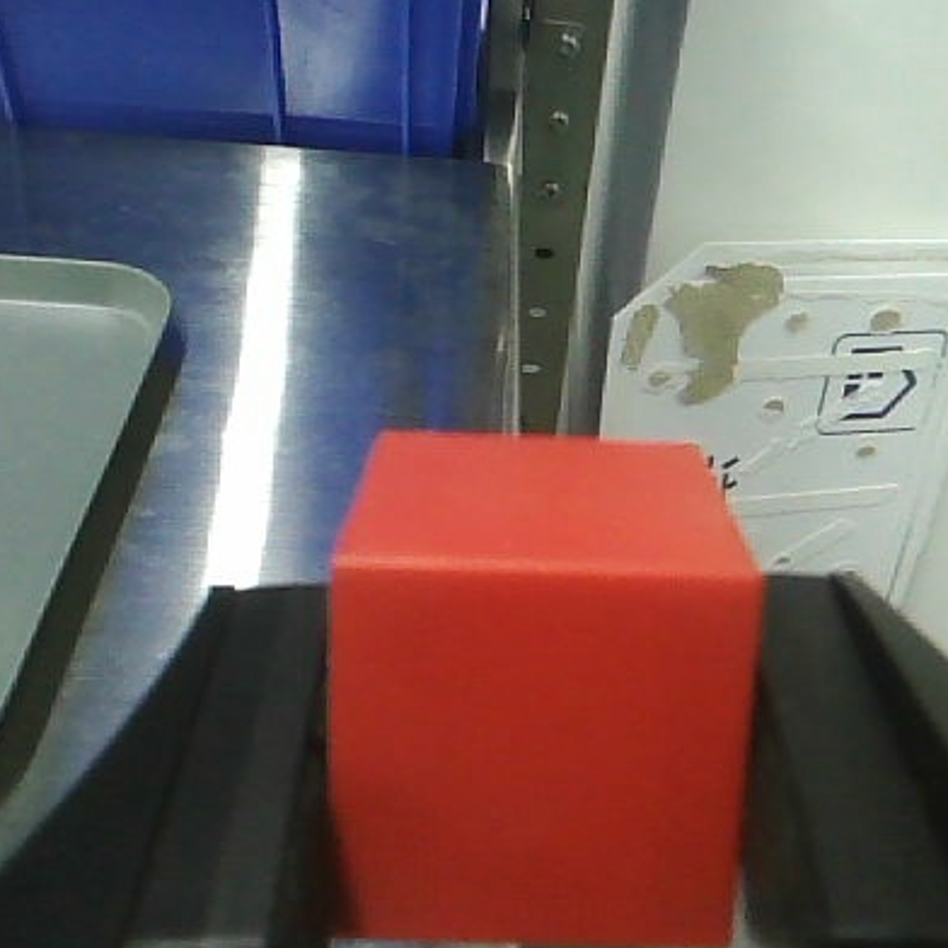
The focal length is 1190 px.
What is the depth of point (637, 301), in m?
0.880
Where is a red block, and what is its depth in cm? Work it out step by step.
Location: (547, 596)
Edges: (329, 683), (750, 697)
Span in pixels = sqrt((750 - 329)**2 + (697 - 683)**2) = 421 px
True span ~ 3.3 cm
Depth = focal length * true span / span in pixels = 1190 * 3.3 / 421 = 9.3 cm
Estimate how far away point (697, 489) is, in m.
0.110
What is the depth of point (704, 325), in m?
0.899
